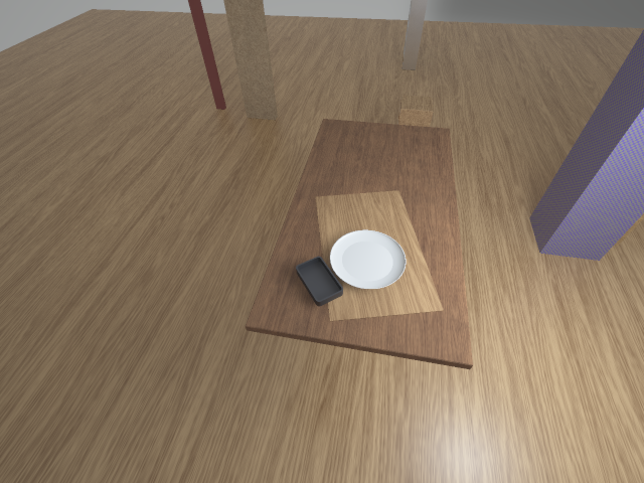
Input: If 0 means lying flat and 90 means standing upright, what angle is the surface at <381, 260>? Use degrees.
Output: 0
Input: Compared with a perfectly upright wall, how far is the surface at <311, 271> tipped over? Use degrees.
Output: 88
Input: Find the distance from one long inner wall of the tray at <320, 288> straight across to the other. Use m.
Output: 0.07
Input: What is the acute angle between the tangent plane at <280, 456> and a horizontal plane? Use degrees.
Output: 0
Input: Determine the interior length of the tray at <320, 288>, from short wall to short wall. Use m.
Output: 0.13
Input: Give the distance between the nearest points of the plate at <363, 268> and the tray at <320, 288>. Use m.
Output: 0.01
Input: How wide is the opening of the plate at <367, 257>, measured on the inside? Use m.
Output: 0.22
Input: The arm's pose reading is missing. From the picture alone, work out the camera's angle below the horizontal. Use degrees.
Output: 48
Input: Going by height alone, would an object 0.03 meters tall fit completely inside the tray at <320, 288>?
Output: no
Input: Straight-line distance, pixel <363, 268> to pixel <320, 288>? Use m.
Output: 0.14
